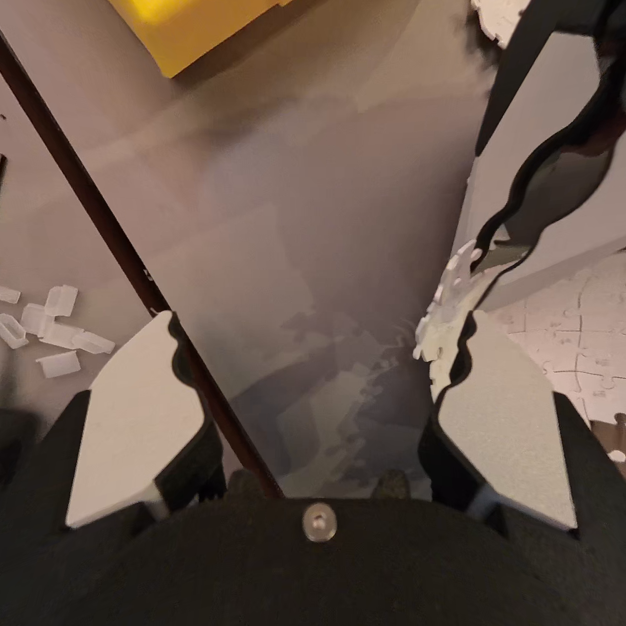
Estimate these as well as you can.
[request] Estimate the camera's range to the spot at pixel (57,376). A rough figure will do.
[reply] 6 in
[request] Estimate the camera's range to the spot at pixel (326,402). A rough figure will do.
[reply] 7 in
[request] Estimate the camera's range to the spot at pixel (524,47). A rough figure will do.
[reply] 4 in
[request] Estimate the camera's range to the spot at pixel (351,122). A rough figure will do.
[reply] 7 in
